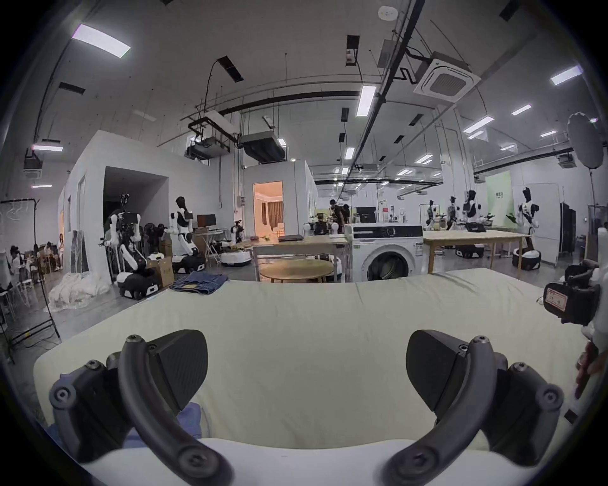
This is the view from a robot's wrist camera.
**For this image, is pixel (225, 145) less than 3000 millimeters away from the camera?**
no

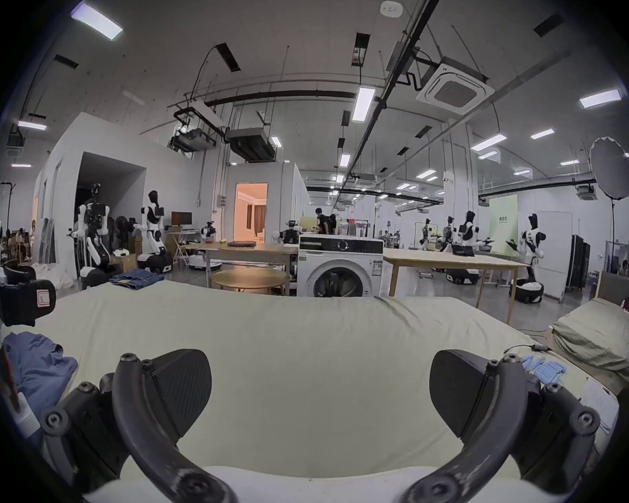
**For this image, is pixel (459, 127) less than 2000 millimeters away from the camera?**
no

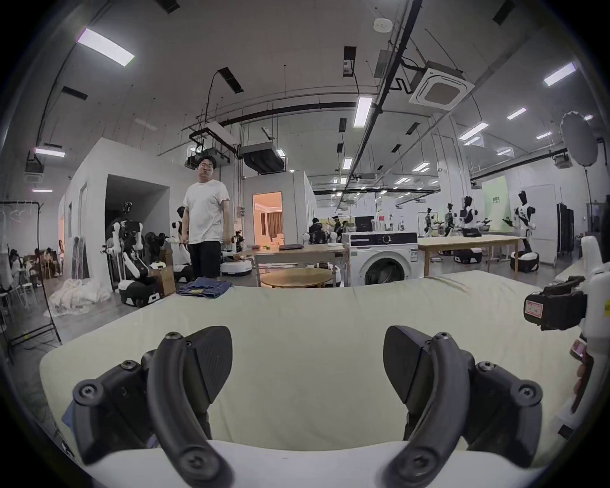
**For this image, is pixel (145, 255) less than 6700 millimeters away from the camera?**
yes

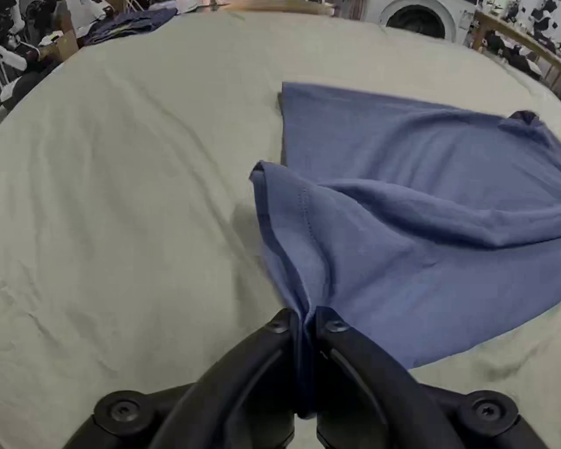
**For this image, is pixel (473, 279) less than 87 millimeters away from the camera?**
no

